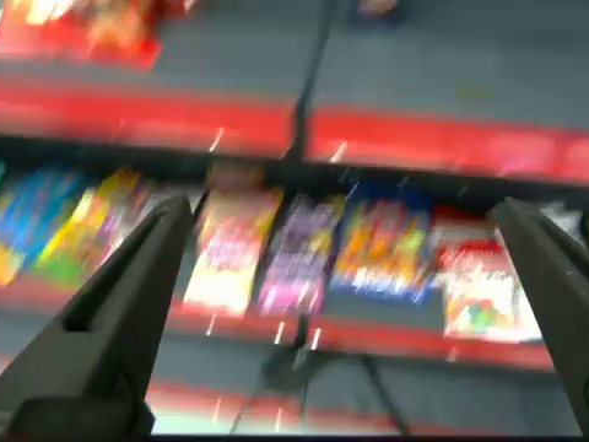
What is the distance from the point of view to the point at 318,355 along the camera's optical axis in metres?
0.971

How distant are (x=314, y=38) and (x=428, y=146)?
189 mm

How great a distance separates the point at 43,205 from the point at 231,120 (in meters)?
0.643

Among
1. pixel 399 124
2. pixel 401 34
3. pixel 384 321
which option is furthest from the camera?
pixel 384 321

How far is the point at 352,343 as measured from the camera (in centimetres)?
67.3

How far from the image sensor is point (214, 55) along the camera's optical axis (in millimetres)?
425

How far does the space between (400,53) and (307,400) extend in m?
0.817

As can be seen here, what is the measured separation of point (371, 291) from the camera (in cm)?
67.5

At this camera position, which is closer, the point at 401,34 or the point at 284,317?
the point at 401,34

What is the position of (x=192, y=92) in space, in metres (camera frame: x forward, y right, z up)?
(0.378, -0.094, 0.117)

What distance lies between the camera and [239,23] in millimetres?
477

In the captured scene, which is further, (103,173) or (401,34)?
(103,173)

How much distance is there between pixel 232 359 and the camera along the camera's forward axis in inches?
39.76

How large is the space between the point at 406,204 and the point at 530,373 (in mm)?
562

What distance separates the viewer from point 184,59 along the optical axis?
42.2 centimetres

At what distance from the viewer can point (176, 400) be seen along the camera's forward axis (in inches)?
38.49

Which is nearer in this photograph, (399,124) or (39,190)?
(399,124)

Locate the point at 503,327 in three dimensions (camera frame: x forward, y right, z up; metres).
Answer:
(0.641, 0.343, -0.175)

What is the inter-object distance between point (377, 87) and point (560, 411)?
937mm

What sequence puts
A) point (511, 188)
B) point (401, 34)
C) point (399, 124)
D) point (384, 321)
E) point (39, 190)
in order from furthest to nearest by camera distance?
point (39, 190) > point (511, 188) > point (384, 321) > point (401, 34) > point (399, 124)

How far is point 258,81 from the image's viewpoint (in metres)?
0.390

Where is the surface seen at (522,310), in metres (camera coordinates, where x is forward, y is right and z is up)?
(0.654, 0.381, -0.150)

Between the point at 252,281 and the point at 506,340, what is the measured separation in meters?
0.433
